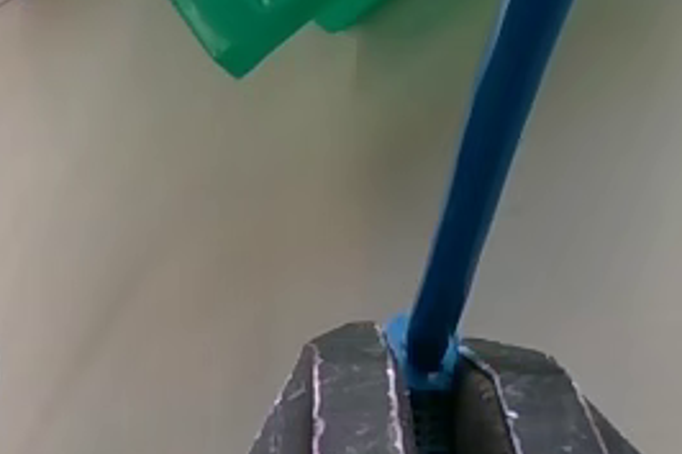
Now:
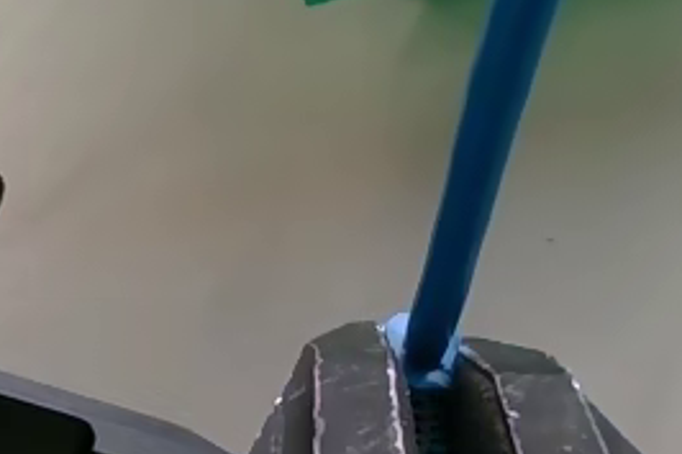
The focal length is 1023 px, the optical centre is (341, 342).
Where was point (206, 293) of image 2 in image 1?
[226, 375]
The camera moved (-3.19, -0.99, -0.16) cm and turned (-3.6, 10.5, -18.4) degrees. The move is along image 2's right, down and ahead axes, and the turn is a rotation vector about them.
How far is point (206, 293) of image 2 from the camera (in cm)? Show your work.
Same point in image 1: (226, 375)
Lens distortion: small
With the camera's turn undone = (226, 375) rotated by (3.6, -10.5, 18.4) degrees = (39, 241)
Disparity in x = 39 - 206 = -167 px
Pixels from centre = 39 - 341 = -302 px
Depth = (focal length × move right - pixels from centre × move ahead) / disparity = (1023 × (-3.19) - (-302) × (-0.16)) / (-167) = (-3263.37 - 48.32) / (-167) = -3311.69 / (-167) = 19.8 cm
